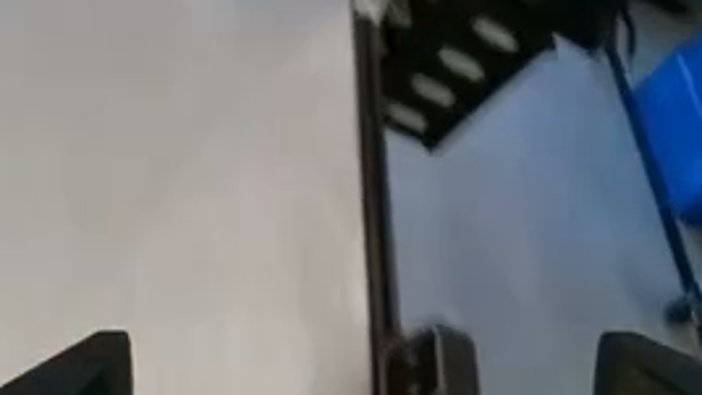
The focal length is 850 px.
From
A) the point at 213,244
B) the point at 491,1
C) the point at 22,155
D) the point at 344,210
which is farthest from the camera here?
the point at 491,1

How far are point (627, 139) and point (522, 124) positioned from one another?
0.503m

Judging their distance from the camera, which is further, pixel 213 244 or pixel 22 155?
pixel 213 244

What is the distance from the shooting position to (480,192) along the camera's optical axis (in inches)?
79.98

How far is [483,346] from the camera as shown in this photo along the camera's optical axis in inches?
68.56

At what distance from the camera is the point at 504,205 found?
2064mm

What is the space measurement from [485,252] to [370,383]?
1488mm

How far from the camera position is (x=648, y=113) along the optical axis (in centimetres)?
277.5

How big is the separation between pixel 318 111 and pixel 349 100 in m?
0.034

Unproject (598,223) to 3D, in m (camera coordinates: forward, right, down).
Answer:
(2.278, 0.641, 0.070)

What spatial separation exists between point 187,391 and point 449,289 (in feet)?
4.644

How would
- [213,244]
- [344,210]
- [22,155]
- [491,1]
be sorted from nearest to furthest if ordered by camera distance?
1. [22,155]
2. [213,244]
3. [344,210]
4. [491,1]

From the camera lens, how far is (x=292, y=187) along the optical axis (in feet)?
1.654

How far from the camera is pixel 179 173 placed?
18.08 inches

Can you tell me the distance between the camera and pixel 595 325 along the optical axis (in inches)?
79.68

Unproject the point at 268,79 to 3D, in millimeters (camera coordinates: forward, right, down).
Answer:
(545, -54, -76)

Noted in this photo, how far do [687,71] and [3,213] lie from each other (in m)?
2.658

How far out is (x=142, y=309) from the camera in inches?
15.73

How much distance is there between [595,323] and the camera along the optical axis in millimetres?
2030

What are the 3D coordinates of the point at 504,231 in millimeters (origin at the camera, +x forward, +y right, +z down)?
(2004, 350, 80)

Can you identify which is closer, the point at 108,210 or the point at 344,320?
the point at 108,210

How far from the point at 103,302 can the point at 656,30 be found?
10.598ft

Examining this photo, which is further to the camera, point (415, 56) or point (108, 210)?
point (415, 56)
